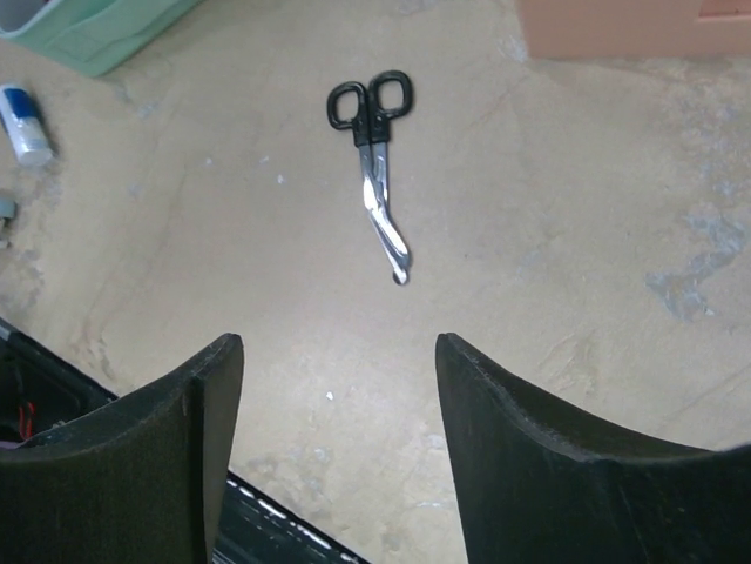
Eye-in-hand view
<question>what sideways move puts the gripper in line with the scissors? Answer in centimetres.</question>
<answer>Just about 2.0 centimeters right.</answer>
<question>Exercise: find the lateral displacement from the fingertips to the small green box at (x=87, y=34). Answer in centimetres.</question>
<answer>About 20.7 centimeters left, I think.</answer>
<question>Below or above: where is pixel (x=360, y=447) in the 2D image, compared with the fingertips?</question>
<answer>In the 2D image, pixel (x=360, y=447) is below the fingertips.</answer>
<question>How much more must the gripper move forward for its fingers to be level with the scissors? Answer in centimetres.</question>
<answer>About 22.9 centimeters along the axis.</answer>
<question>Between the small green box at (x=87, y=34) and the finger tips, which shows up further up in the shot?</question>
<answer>In the shot, the small green box at (x=87, y=34) appears further up.</answer>
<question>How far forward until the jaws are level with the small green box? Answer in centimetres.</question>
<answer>Approximately 33.7 centimeters.</answer>
